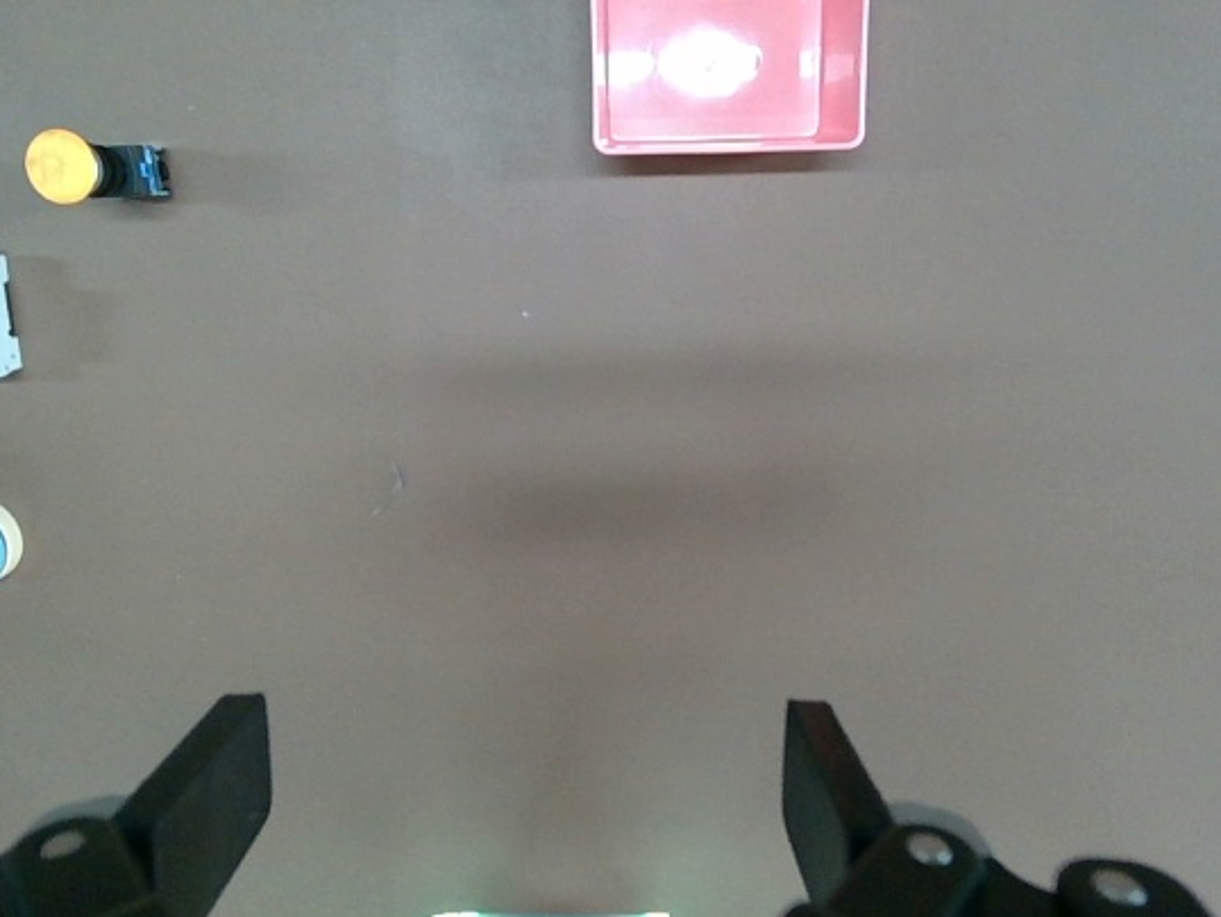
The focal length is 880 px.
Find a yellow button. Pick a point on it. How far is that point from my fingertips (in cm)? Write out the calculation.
Where the fingertips would meet: pixel (535, 722), depth ≈ 16.4 cm
Yellow button: pixel (66, 171), depth ≈ 46.6 cm
Ahead = object depth − fingertip depth = 46.6 − 16.4 = 30.2 cm
Right of the fingertips ≈ -27.1 cm
Down from the fingertips ≈ -18.4 cm
Straight-line distance = √(ahead² + right² + down²) = √(30.2² + (-27.1)² + (-18.4)²) = 44.6 cm
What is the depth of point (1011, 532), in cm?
59.1
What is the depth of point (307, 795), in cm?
64.6
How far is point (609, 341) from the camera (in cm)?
56.4
